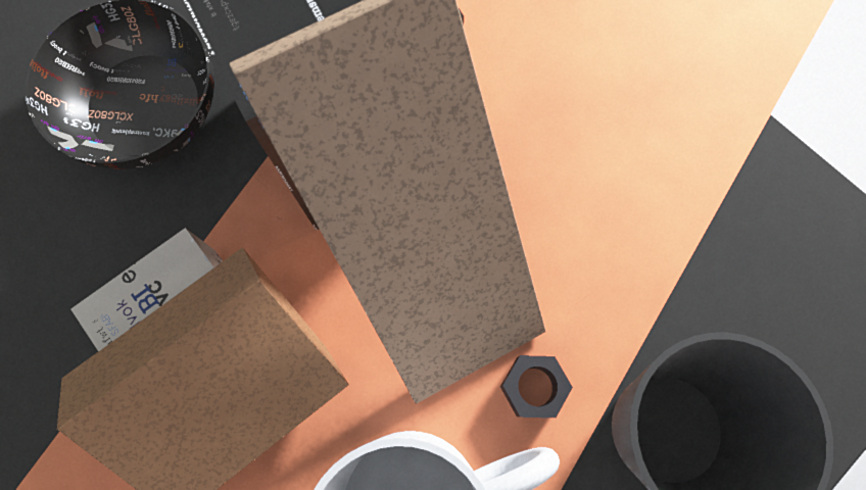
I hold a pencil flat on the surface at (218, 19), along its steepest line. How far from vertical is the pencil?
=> 90°
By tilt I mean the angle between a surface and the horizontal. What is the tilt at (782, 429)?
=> 80°
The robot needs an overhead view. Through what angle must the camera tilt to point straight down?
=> 15°
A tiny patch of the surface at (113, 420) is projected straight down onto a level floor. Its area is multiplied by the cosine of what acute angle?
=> 44°
